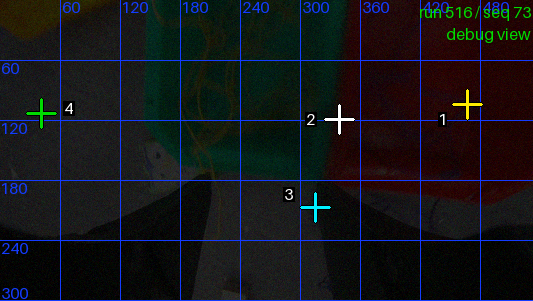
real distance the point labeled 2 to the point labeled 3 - 11.7 cm
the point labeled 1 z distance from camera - 21.0 cm
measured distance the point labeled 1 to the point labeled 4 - 40.5 cm
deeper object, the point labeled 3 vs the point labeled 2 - The point labeled 3
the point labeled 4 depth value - 28.7 cm
